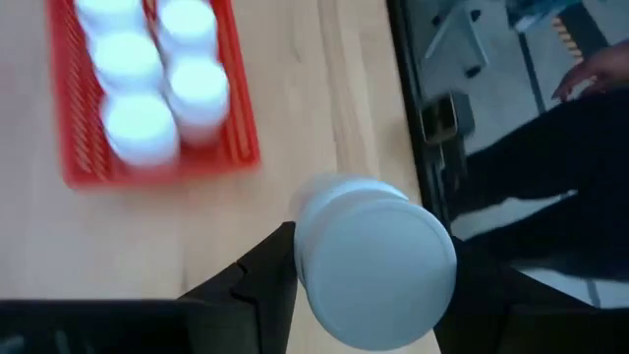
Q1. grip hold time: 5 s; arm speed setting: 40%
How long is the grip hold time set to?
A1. The grip hold time is set to 5 seconds.

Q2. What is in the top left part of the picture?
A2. A red basket of white-topped containers

Q3. Roughly how far is the point near (372, 258) from the spot at (38, 281) in the actual scene?
A3. 24.0 cm

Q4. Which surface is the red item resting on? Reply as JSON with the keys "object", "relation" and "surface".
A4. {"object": "red basket", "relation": "on", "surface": "wooden table"}

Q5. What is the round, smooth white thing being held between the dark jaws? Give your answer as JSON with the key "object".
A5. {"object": "white container with a round lid"}

